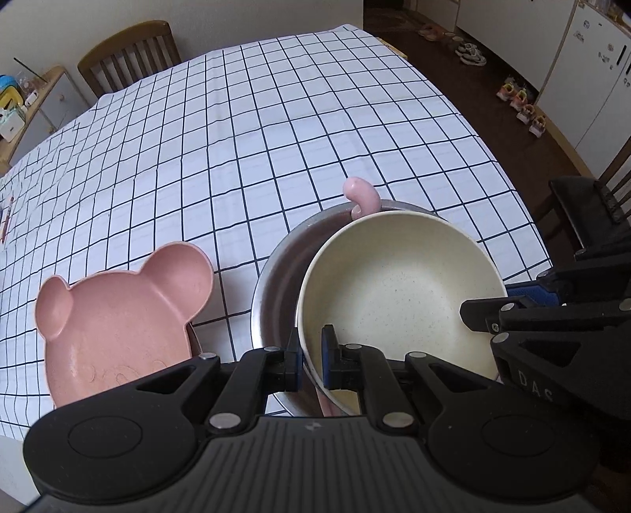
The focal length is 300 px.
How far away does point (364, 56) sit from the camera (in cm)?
42.6

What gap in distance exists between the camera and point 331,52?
1.437 feet

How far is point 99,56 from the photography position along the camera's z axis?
710mm

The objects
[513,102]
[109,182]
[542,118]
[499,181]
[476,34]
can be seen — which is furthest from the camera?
[476,34]

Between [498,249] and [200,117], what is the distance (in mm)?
438

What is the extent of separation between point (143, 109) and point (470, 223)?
55.3cm

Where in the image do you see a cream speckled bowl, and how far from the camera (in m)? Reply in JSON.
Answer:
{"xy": [398, 292], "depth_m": 0.170}

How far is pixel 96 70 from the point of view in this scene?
76.5cm

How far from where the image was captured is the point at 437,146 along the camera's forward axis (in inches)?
12.85

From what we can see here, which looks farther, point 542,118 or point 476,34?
point 476,34

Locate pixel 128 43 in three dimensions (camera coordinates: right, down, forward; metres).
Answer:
(-0.700, -0.837, 0.724)

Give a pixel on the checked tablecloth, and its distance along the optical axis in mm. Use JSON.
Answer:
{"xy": [276, 118], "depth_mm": 365}

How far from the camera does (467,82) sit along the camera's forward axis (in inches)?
59.16

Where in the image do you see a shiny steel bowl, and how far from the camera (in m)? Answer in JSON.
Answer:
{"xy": [276, 292], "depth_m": 0.219}

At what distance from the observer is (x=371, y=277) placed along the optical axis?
169 millimetres

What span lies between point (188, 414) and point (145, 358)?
209 mm

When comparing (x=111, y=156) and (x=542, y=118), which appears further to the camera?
(x=542, y=118)

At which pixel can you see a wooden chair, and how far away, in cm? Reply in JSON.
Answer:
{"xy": [130, 57], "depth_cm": 79.9}

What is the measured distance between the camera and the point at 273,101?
0.38 metres

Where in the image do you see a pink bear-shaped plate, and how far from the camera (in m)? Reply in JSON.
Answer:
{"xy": [118, 324], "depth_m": 0.237}

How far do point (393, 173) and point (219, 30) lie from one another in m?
1.10

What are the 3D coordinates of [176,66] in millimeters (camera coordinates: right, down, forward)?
(-289, -419, 479)
